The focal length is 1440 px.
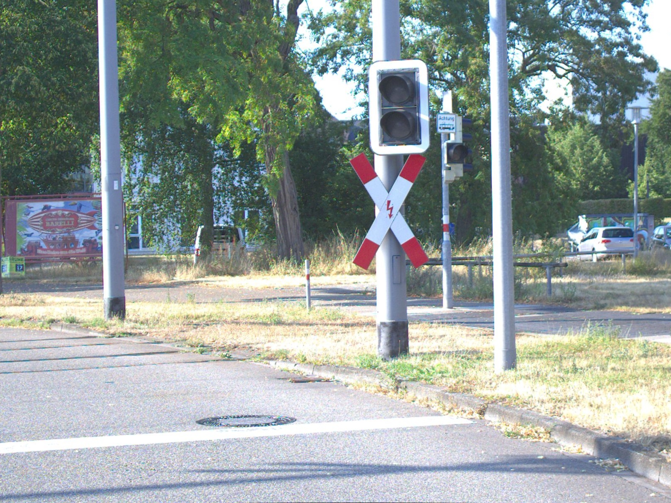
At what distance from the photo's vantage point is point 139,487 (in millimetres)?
8440

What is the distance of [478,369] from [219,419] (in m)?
3.64

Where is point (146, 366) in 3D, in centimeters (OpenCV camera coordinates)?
(-216, 130, 1645)

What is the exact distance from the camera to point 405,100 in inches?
1793

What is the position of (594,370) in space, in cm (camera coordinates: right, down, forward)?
(250, 114, 1384)

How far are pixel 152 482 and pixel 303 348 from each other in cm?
931

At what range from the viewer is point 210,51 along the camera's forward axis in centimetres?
3168

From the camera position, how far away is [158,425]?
11385 millimetres

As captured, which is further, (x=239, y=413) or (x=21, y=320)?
(x=21, y=320)

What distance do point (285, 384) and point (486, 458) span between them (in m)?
5.12

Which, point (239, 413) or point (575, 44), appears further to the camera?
point (575, 44)

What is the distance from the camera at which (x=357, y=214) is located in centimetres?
4732

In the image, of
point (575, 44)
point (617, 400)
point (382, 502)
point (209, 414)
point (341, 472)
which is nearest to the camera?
point (382, 502)

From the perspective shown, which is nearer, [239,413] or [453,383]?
[239,413]

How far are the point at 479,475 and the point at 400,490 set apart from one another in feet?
2.23

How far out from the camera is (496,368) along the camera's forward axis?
14.1m

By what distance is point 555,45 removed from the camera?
46188 mm

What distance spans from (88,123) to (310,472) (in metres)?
20.1

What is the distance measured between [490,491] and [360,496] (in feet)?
2.50

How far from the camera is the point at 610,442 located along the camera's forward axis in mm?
9462

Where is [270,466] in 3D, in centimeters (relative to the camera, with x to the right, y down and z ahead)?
(-41, 135, 912)

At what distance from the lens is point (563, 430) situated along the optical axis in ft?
33.1

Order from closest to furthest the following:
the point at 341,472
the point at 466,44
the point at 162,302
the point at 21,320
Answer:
the point at 341,472
the point at 21,320
the point at 162,302
the point at 466,44
